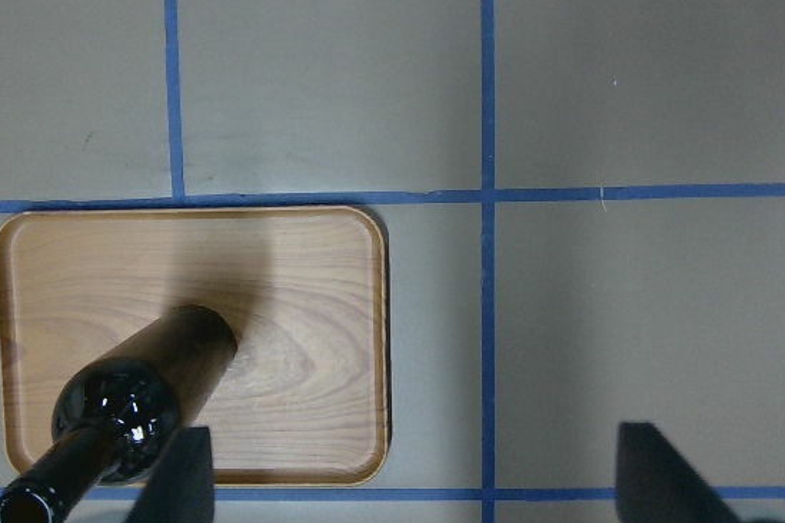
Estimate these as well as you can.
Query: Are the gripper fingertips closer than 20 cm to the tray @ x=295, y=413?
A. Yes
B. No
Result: B. No
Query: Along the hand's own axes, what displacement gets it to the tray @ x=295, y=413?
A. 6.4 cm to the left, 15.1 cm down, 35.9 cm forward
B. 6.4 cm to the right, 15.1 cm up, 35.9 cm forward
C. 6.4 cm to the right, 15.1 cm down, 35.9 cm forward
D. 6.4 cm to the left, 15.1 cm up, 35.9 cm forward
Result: A. 6.4 cm to the left, 15.1 cm down, 35.9 cm forward
